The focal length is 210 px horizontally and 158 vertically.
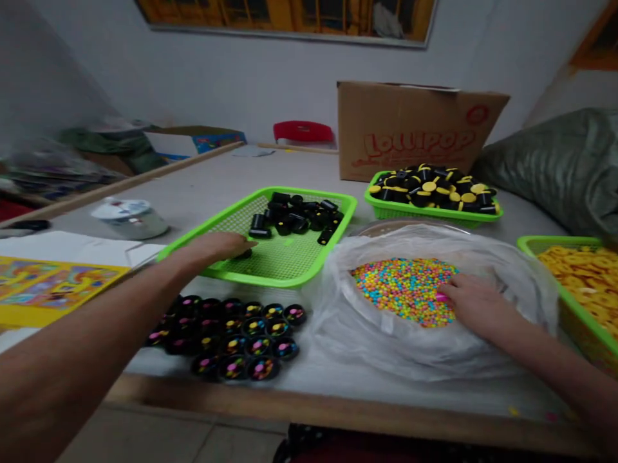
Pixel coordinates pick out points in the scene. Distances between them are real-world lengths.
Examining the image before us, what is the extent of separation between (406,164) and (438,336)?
0.68m

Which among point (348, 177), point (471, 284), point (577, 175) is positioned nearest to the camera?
point (471, 284)

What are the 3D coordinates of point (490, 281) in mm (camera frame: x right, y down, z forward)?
(296, 113, 273)

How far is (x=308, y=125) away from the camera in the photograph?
1611mm

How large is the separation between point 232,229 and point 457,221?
1.715ft

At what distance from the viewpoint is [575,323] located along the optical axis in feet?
0.69

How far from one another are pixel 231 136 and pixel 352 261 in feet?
5.40

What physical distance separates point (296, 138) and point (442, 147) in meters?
1.36

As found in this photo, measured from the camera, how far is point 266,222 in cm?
55.7

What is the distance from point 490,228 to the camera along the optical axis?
0.44 meters

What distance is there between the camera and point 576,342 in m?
0.22

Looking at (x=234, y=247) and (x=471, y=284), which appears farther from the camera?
(x=234, y=247)

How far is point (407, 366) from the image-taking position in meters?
0.24

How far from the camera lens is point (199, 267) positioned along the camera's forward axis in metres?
0.33

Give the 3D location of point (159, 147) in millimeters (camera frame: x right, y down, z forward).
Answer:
(-909, -720, 1686)

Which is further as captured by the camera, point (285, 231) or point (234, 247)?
point (285, 231)

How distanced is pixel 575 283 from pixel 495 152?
2.337 feet

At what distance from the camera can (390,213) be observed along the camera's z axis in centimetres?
51.6

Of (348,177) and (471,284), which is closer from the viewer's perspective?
(471,284)

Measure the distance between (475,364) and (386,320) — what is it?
0.409 ft

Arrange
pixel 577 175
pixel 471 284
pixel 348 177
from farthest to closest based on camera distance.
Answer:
1. pixel 348 177
2. pixel 577 175
3. pixel 471 284

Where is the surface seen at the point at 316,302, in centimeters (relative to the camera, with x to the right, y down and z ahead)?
(1.4, 15.5, 35.1)

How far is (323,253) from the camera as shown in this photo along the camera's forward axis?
36.7 cm
